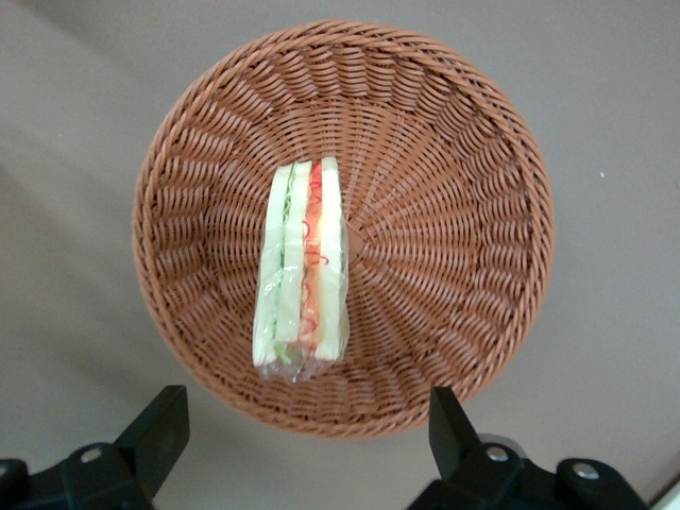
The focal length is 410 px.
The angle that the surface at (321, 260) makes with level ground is 38 deg.
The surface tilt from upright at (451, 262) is 86 deg.
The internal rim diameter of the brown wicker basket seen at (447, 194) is 27.4 cm.
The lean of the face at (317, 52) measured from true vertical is 37 deg.
